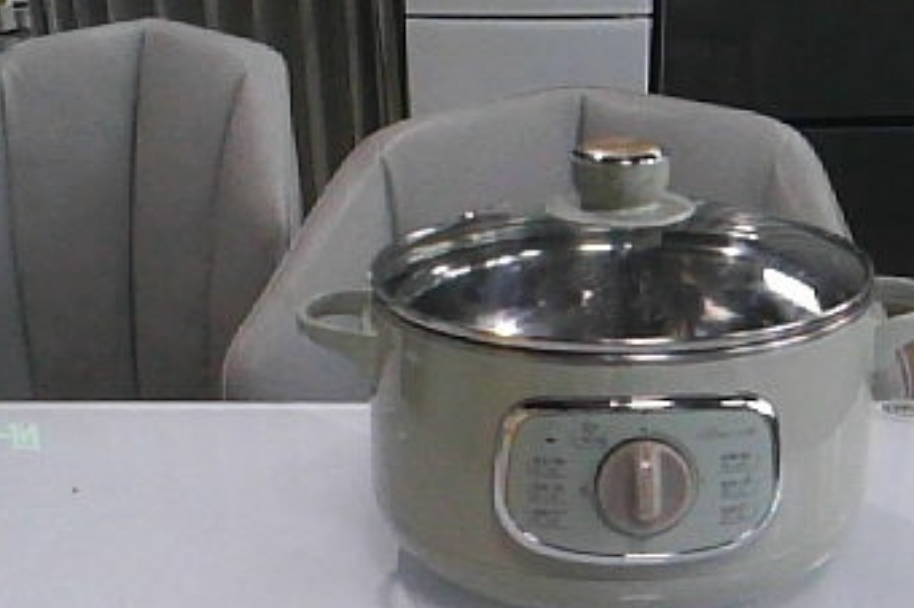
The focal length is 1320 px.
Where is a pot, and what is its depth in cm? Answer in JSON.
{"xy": [622, 402], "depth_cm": 53.5}
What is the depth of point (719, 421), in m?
0.540
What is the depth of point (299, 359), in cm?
94.0
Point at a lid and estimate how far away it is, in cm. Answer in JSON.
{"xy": [479, 275], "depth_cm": 66.6}
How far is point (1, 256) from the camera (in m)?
1.497
